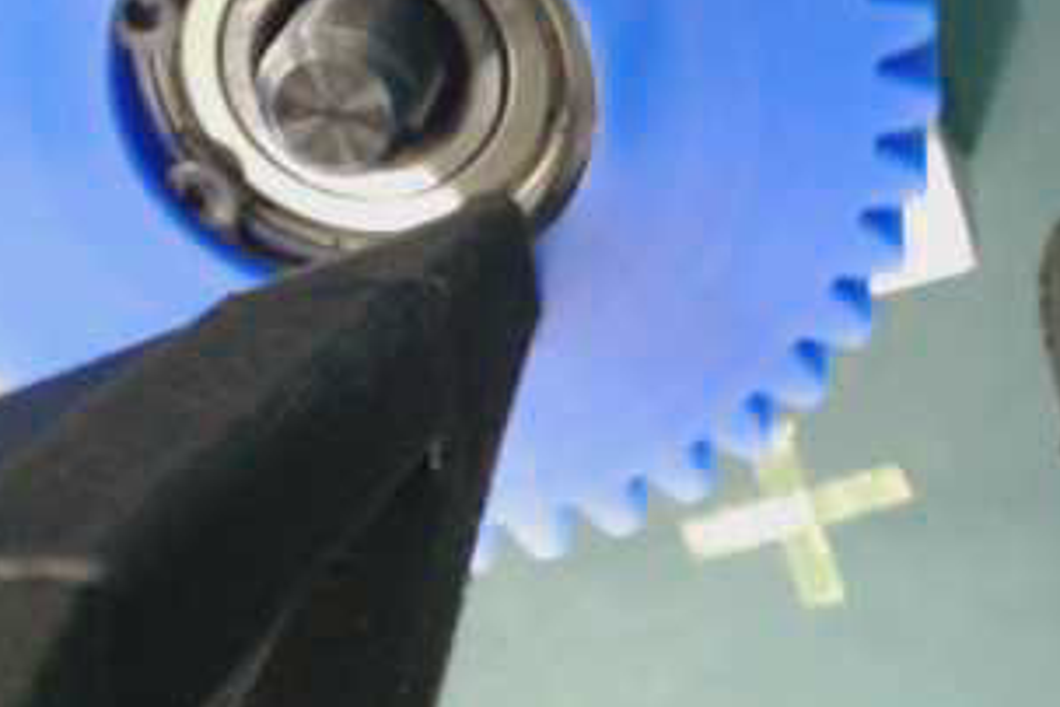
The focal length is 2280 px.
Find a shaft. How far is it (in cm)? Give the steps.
Location: (355, 99)
Endpoints: (284, 144), (425, 3)
Size in pixels = √((425 - 284)² + (144 - 3)²) = 199 px
True size ≈ 1.4 cm
Depth = focal length × true size / size in pixels = 2280 × 1.4 / 199 = 16.0 cm
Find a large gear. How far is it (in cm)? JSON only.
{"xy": [365, 19], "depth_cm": 16.1}
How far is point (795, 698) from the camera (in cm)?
27.2
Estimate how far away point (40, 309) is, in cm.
17.0
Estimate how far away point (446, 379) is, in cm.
14.9
